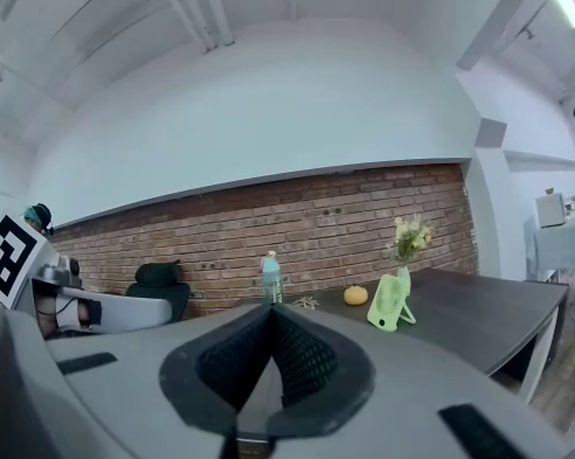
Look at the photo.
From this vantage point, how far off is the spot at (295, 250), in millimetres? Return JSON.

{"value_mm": 1027}

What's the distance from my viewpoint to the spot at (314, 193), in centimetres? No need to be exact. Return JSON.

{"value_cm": 105}

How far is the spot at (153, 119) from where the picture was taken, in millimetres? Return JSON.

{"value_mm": 999}

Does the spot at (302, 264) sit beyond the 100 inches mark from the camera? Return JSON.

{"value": false}

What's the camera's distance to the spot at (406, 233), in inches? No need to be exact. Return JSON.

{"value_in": 24}

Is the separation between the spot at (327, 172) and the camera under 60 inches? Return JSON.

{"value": true}

